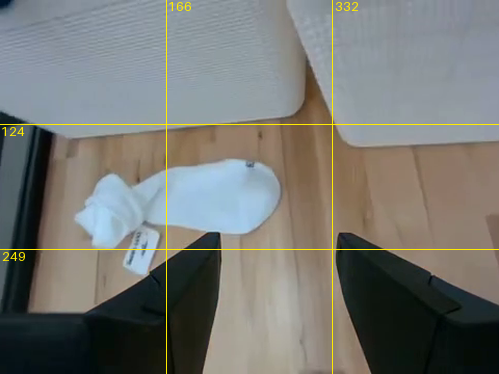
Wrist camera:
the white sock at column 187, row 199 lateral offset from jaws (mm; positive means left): 79
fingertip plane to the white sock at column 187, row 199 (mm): 245
